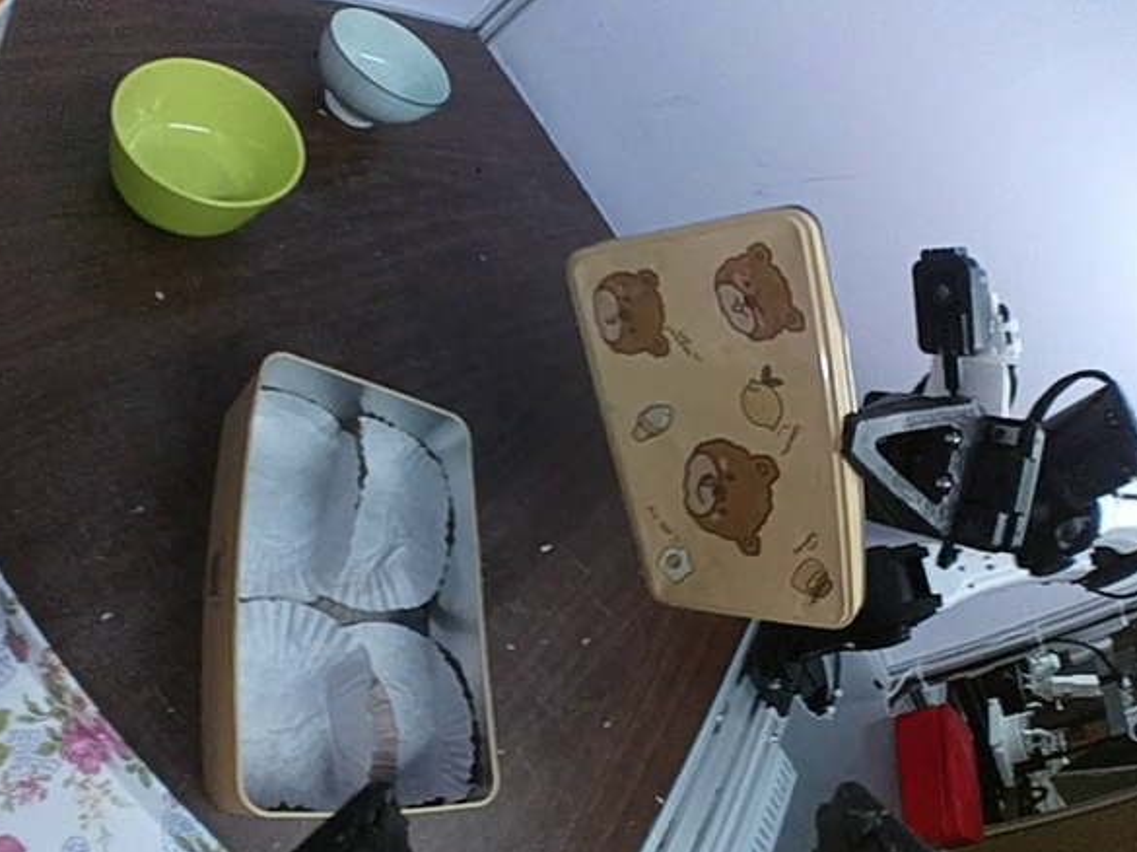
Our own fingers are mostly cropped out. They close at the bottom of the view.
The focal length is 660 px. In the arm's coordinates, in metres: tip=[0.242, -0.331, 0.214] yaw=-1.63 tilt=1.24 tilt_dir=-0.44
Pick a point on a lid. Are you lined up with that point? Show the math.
Lid: pixel (714, 335)
Spot straight below the gripper: (238, 827)
Offset right in the picture ≈ 0.074 m
Offset up in the picture ≈ 0.188 m
Picture right, in the arm's axes = (cos(yaw), sin(yaw)) = (cos(-1.63), sin(-1.63)) = (-0.059, -0.998)
Picture up, in the arm's axes = (-sin(yaw), cos(yaw)) = (0.998, -0.059)
Move = offset right × picture right + offset up × picture up = 0.074 × (-0.059, -0.998) + 0.188 × (0.998, -0.059) = (0.183, -0.085) m
New position = tip + move = (0.242, -0.331) + (0.183, -0.085) = (0.425, -0.416) m
Distance to move = √(0.183² + (-0.085)²) = 0.202 m
Lined up (within 0.02 m)? 0.202 ≥ 0.02, so no
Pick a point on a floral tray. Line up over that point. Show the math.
Floral tray: pixel (113, 831)
Spot straight below the gripper: (238, 827)
Offset right in the picture ≈ -0.050 m
Offset up in the picture ≈ -0.016 m
Picture right, in the arm's axes = (cos(yaw), sin(yaw)) = (cos(-1.63), sin(-1.63)) = (-0.059, -0.998)
Picture up, in the arm's axes = (-sin(yaw), cos(yaw)) = (0.998, -0.059)
Move = offset right × picture right + offset up × picture up = -0.050 × (-0.059, -0.998) + (-0.016) × (0.998, -0.059) = (-0.013, 0.051) m
New position = tip + move = (0.242, -0.331) + (-0.013, 0.051) = (0.229, -0.280) m
Distance to move = √((-0.013)² + 0.051²) = 0.053 m
Already lined up (within 0.02 m)? 0.053 ≥ 0.02, so no
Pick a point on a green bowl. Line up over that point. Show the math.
Green bowl: pixel (208, 150)
Spot straight below the gripper: (238, 827)
Offset right in the picture ≈ -0.150 m
Offset up in the picture ≈ 0.316 m
Picture right, in the arm's axes = (cos(yaw), sin(yaw)) = (cos(-1.63), sin(-1.63)) = (-0.059, -0.998)
Picture up, in the arm's axes = (-sin(yaw), cos(yaw)) = (0.998, -0.059)
Move = offset right × picture right + offset up × picture up = -0.150 × (-0.059, -0.998) + 0.316 × (0.998, -0.059) = (0.324, 0.131) m
New position = tip + move = (0.242, -0.331) + (0.324, 0.131) = (0.566, -0.200) m
Distance to move = √(0.324² + 0.131²) = 0.349 m
Already lined up (within 0.02 m)? 0.349 ≥ 0.02, so no
